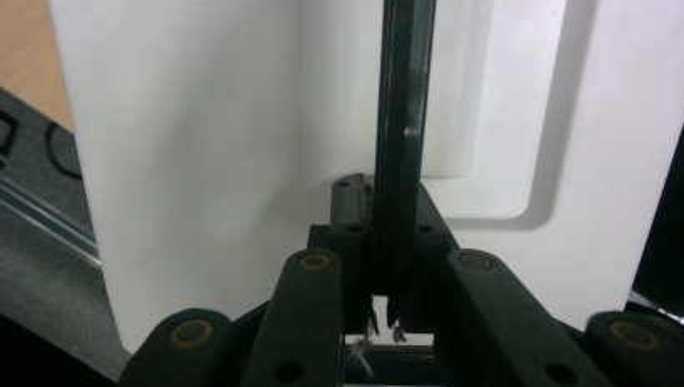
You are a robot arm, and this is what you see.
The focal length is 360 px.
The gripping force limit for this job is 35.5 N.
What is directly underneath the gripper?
A white panel with a recessed area
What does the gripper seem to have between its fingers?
A long, dark, glossy bar or rod
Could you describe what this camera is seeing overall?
A black robot gripper with jointed fingers is seen from above, over a large white panel with a stepped, rounded recess. A bit of wood-coloured surface and a grey floor with a metallic rail show at the left. Some frayed, pale material is visible near the bottom of the gripper.
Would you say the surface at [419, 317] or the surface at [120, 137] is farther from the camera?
the surface at [120, 137]
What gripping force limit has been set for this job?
35.5 N
